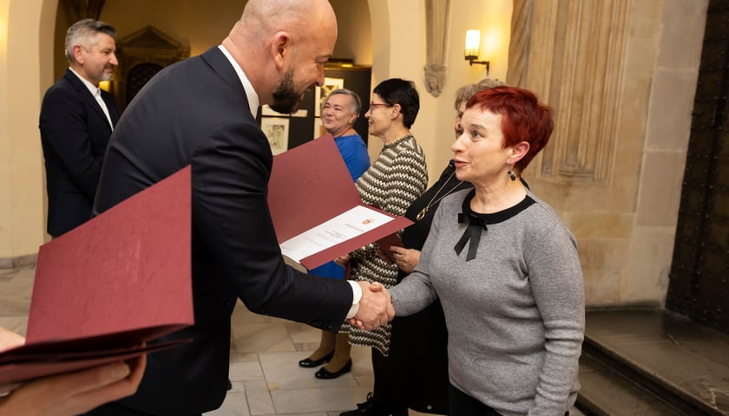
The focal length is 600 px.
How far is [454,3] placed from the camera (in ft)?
20.9

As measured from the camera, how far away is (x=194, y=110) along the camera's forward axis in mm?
1425

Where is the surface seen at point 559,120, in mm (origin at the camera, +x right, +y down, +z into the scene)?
(1486, -672, 4566)

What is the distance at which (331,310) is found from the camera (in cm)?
170

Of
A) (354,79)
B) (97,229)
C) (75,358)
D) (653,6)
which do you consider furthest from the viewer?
(354,79)

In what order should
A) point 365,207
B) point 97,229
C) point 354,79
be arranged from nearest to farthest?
point 97,229
point 365,207
point 354,79

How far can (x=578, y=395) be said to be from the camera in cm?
357

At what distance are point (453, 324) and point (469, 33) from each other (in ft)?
14.3

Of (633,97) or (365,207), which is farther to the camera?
(633,97)

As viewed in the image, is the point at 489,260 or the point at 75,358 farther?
the point at 489,260

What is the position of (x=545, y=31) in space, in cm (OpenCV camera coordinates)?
(138, -135, 457)

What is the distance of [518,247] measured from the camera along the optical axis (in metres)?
1.74

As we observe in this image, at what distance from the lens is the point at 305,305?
5.32ft

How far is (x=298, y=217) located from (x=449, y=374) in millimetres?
743

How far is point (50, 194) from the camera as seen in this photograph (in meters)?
3.44

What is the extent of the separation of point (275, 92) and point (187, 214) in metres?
0.90

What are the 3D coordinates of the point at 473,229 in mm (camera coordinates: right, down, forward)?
(337, 66, 1851)

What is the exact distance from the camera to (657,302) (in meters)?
4.76

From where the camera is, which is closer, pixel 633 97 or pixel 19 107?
pixel 633 97

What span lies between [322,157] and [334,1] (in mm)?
10250

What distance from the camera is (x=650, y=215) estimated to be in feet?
15.1

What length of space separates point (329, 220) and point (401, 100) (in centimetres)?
136

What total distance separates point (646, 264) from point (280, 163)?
3.68 meters
